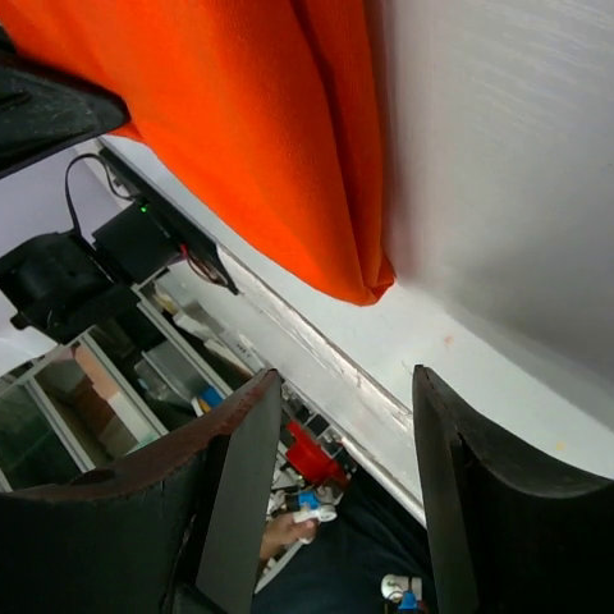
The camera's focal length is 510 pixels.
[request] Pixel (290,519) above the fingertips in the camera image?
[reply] No.
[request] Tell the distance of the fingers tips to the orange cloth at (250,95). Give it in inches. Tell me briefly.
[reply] Looks like 3.2in.
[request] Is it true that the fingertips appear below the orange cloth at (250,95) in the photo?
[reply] Yes.
